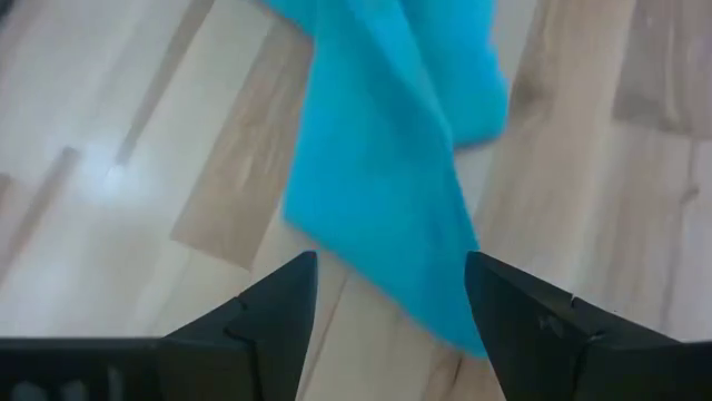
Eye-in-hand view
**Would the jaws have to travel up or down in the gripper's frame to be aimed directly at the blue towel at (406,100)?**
up

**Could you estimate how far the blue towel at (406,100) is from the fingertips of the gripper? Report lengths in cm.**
about 9.2 cm

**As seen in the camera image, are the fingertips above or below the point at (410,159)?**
below

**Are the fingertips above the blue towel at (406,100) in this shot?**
no

